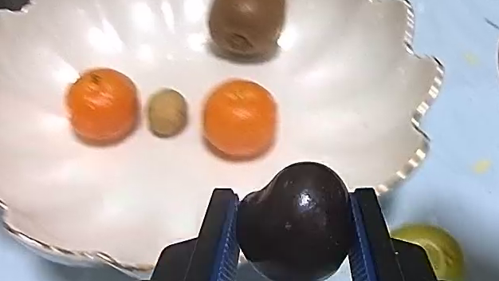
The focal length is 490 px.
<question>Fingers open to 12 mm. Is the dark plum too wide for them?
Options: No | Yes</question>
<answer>Yes</answer>
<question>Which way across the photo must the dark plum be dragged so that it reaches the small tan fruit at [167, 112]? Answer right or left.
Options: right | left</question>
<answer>left</answer>
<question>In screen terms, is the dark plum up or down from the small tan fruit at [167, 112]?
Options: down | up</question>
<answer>down</answer>
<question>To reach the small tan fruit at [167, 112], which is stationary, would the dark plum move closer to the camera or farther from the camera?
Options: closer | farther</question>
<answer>farther</answer>
